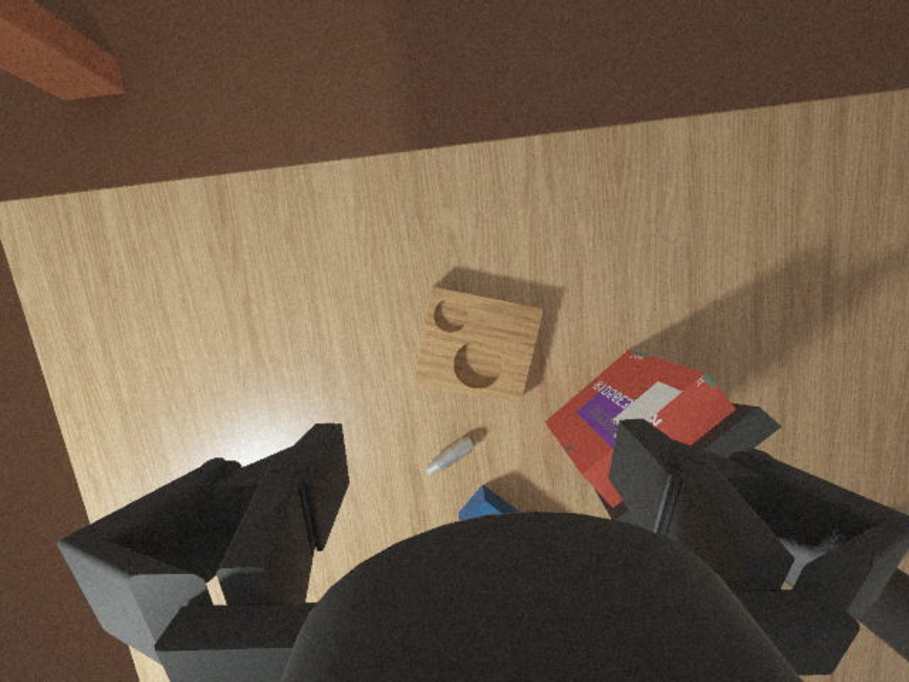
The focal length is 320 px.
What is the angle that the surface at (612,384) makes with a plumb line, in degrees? about 0°
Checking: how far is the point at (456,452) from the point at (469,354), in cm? about 9.4 cm
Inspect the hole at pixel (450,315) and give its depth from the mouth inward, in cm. about 0.6 cm
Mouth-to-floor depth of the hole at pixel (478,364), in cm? about 1.0 cm
